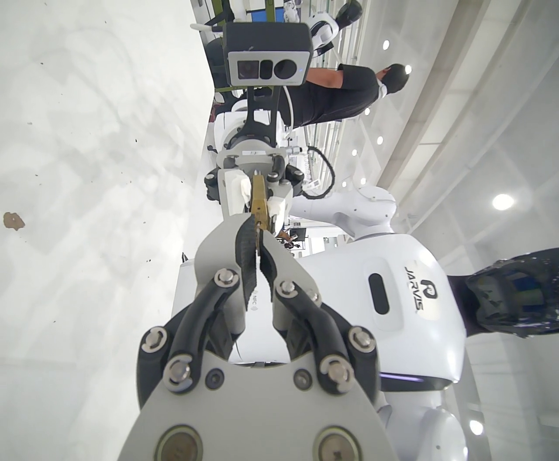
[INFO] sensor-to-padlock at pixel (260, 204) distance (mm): 130
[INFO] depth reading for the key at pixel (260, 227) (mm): 129
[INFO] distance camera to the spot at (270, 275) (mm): 107
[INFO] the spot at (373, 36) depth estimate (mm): 4163
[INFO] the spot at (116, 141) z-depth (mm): 227
